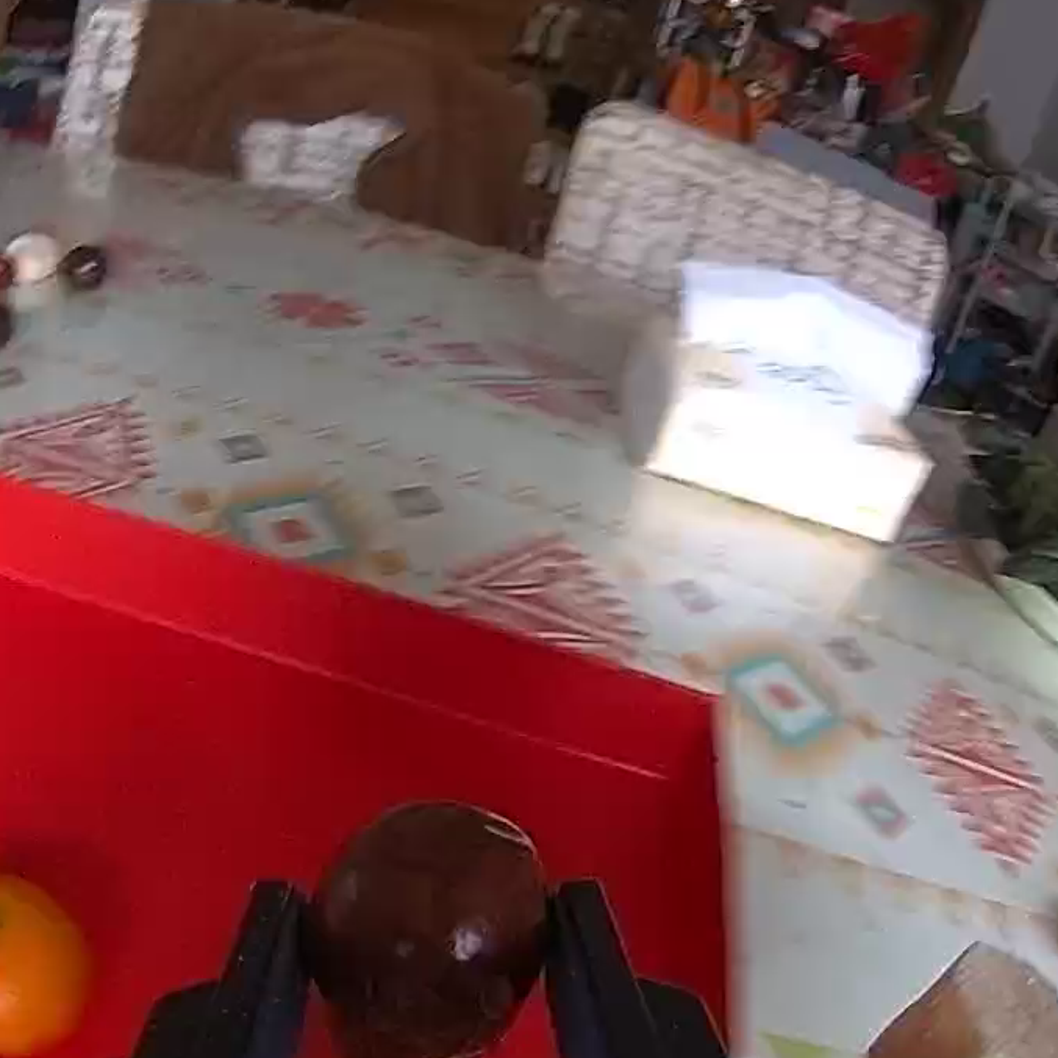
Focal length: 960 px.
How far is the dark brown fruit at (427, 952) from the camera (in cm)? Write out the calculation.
Actual size ≈ 2.7 cm
Opposite edges: (312, 931), (540, 973)
Apparent size = √((540 - 312)² + (973 - 931)²) = 232 px
Depth = focal length · actual size / apparent size = 960 · 2.7 / 232 = 11.2 cm
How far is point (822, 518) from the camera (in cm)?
43.8
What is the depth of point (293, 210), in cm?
63.1
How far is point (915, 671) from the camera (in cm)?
37.1
